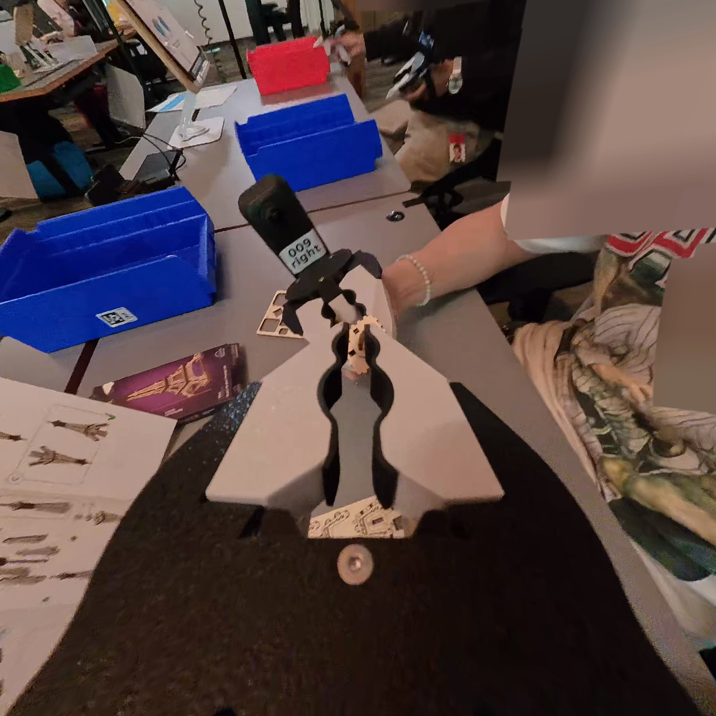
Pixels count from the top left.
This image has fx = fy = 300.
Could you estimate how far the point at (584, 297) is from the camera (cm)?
Roughly 53.3 cm
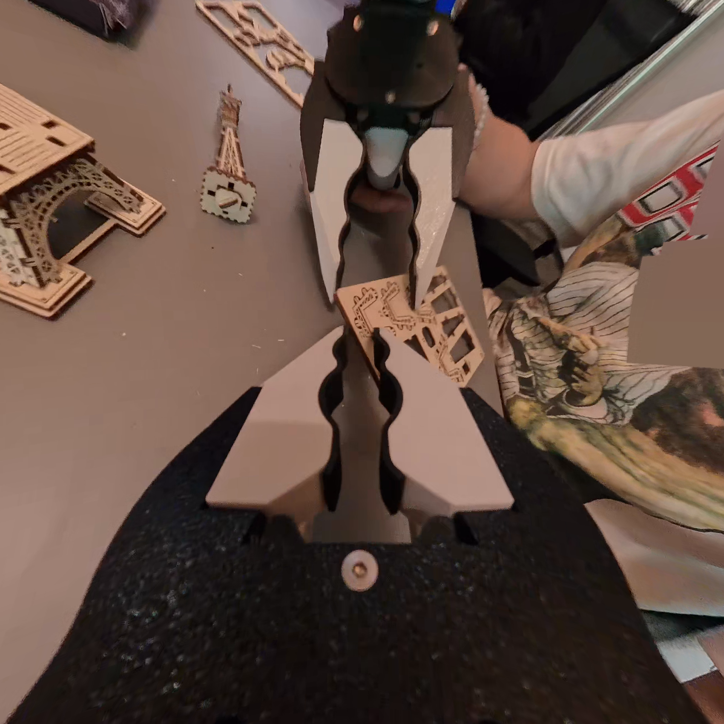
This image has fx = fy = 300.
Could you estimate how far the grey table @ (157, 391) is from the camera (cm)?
Roughly 13.5 cm
